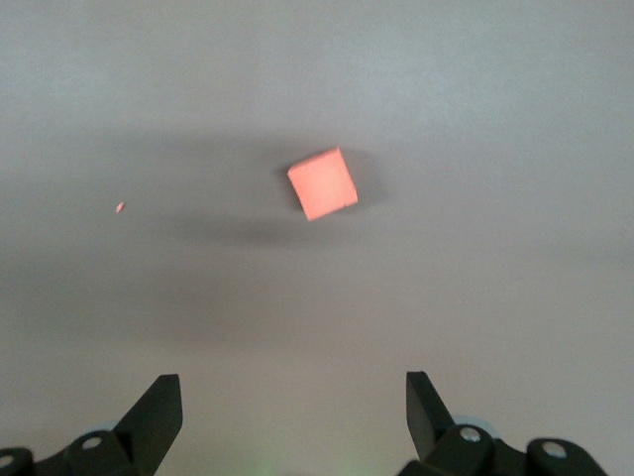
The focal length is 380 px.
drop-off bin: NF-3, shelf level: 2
What's the distance to the orange block near (322, 183) from the camera position?
Answer: Roughly 43.2 centimetres from the viewpoint.
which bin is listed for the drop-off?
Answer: NF-3
What depth does the camera see the tiny orange crumb near (121, 207) at?
Answer: Somewhere near 50.1 centimetres.
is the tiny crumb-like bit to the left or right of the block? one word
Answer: left
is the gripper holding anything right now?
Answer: no, it's empty
Measure how far the tiny orange crumb near (121, 207) and the orange block near (322, 183) are from each other.
Answer: Looks like 27.3 centimetres.
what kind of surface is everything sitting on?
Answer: a plain grey surface
